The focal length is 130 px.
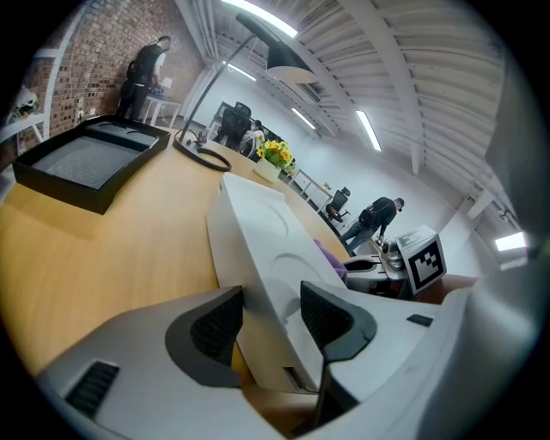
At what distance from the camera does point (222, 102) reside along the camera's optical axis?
3.48 metres

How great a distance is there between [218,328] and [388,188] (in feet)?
13.37

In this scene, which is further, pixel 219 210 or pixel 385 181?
pixel 385 181

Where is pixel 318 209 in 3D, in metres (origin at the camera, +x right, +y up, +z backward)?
(1.445, 0.308, -4.107)

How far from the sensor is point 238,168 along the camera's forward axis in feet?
1.64

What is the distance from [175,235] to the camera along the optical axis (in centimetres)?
15.0

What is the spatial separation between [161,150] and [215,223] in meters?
0.30

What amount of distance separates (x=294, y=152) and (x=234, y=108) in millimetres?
4209

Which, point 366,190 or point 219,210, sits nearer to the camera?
point 219,210

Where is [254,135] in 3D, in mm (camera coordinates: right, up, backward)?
(-353, 1536, -2145)

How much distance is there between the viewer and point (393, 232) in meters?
2.46

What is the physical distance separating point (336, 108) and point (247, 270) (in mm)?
4768

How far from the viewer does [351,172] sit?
11.717 ft

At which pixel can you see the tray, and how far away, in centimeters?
[258, 232], 13.5 centimeters

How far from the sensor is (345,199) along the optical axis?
3371 millimetres

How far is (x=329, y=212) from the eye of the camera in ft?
11.27

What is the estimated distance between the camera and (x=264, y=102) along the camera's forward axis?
385.8 cm

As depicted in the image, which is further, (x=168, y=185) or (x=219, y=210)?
(x=168, y=185)
